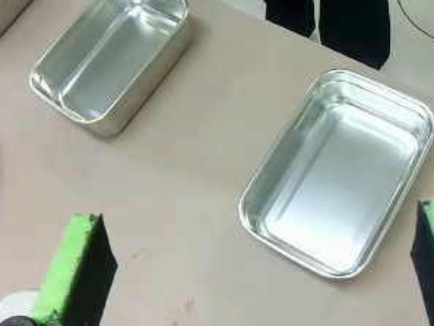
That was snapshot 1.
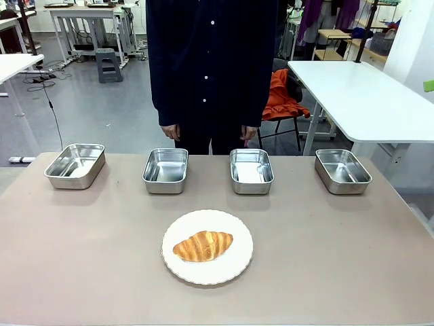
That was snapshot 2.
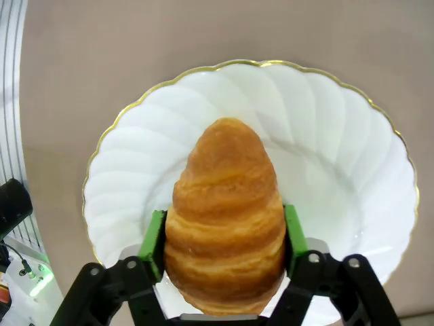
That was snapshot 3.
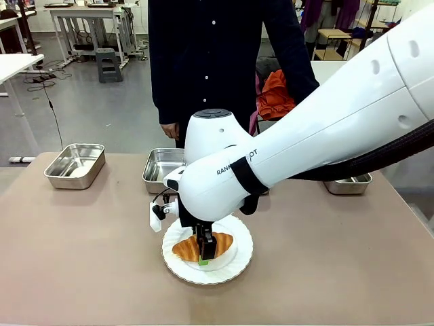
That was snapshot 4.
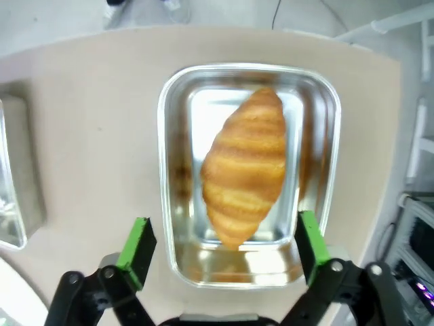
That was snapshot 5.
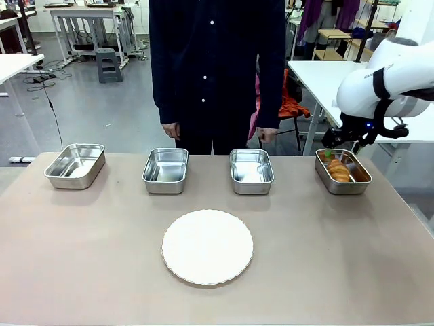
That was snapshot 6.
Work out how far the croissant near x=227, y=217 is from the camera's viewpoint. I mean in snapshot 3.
Roughly 10.0 centimetres from the viewpoint.

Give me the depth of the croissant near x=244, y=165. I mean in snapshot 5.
Close to 17.9 centimetres.

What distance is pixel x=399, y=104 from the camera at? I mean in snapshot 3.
About 10.6 centimetres.

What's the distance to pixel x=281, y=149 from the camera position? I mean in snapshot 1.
50.0 centimetres or so.

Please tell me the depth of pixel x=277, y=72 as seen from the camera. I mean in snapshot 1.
Close to 57.2 centimetres.

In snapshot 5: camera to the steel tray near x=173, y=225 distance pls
The steel tray near x=173, y=225 sits about 19.4 centimetres away.

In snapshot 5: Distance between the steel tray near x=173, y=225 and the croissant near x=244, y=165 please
About 7.6 centimetres, straight-line.

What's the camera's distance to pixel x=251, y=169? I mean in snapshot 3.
Around 10.1 centimetres.

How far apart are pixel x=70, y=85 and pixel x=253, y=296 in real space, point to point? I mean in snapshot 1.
approx 33.7 centimetres

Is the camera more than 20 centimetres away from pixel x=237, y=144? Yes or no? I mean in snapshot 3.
no

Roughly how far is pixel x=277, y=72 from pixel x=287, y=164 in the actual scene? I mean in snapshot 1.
It's about 11.4 centimetres.

